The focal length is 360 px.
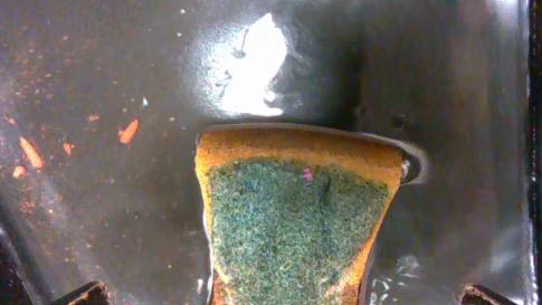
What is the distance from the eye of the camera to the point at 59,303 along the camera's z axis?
0.256 feet

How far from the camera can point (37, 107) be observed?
0.379 ft

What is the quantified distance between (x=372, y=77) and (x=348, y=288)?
58 millimetres

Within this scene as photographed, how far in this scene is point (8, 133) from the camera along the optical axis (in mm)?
119

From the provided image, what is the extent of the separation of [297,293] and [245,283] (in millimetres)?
14

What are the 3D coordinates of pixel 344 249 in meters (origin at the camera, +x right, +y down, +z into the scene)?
(0.019, 0.025, 0.091)

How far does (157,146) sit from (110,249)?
0.04 meters

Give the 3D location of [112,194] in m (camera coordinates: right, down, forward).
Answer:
(-0.053, 0.014, 0.122)

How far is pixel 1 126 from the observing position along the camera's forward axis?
0.389 ft

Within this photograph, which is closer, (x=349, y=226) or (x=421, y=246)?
(x=349, y=226)

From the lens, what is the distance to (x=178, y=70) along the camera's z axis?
4.23 inches

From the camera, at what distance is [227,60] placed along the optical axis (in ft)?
0.34

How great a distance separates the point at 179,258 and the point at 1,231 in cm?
6.3

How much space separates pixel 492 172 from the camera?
4.09 inches

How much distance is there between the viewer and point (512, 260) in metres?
0.11

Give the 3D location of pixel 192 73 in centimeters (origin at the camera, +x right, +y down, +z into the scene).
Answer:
(-2.3, -2.3, 10.7)

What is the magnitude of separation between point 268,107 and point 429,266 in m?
0.07

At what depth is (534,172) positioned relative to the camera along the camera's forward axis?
9.9 cm

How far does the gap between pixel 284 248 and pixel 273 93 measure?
1.75 inches

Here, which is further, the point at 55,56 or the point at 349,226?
the point at 55,56
